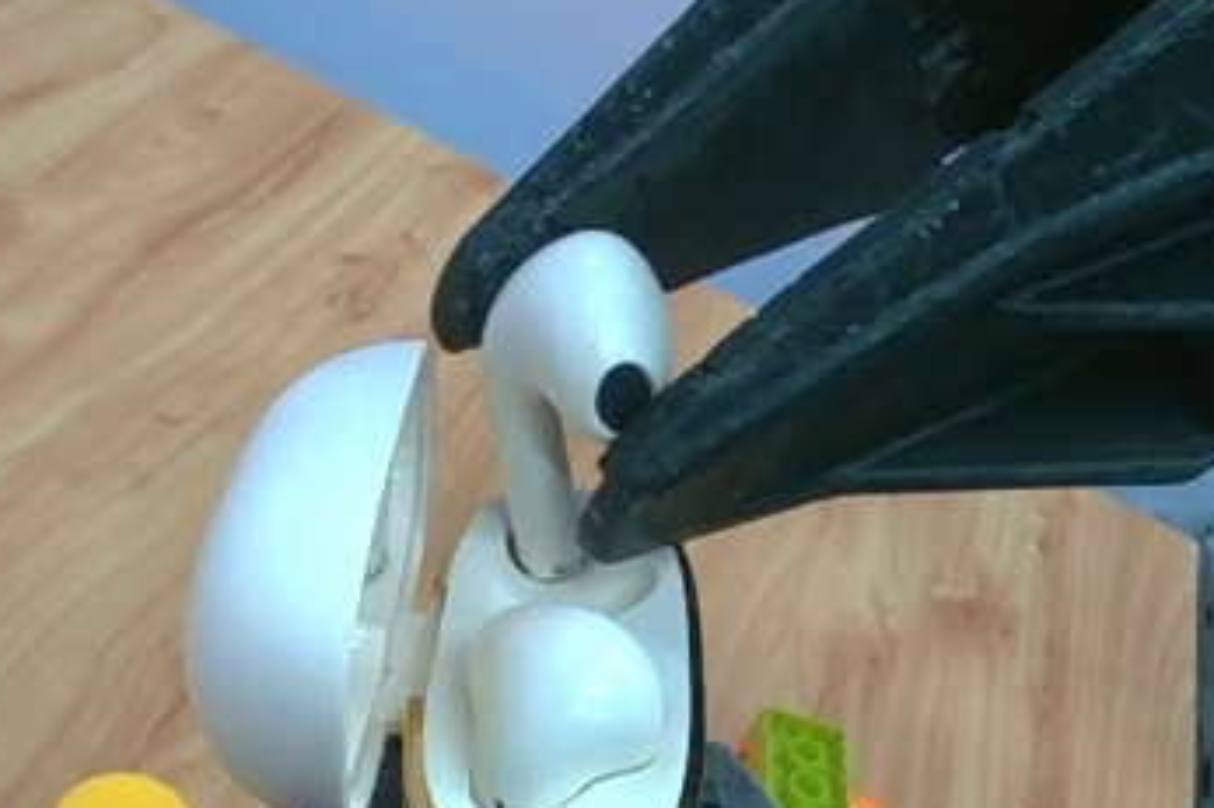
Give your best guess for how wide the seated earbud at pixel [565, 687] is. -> 0.014m.
